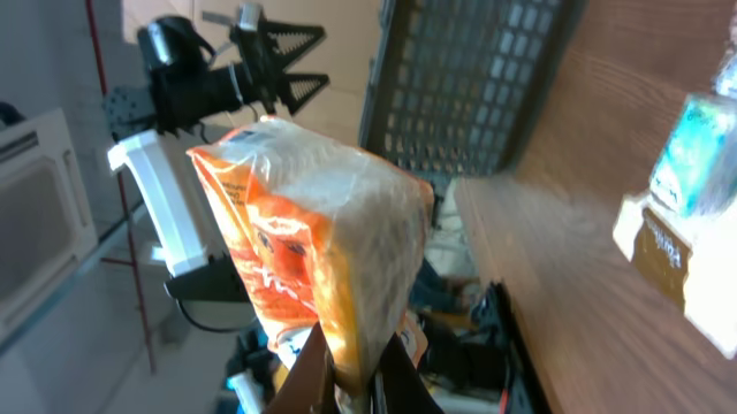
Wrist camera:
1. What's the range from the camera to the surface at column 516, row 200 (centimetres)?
60.2cm
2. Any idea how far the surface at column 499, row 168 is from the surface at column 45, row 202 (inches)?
98.4in
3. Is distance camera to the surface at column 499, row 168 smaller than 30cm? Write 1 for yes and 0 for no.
0
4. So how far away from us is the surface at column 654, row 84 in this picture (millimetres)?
369mm
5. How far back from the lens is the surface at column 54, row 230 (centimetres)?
218.4cm
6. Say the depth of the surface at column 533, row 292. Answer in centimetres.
50.5cm
